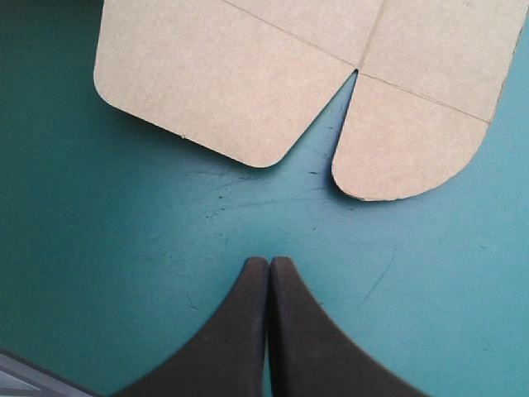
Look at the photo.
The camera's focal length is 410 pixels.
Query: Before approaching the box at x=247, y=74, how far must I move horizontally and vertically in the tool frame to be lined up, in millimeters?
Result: 13 mm to the left / 41 mm up
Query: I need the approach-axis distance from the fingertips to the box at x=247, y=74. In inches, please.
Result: 7.2 in
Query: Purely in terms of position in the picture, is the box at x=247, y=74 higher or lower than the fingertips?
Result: higher
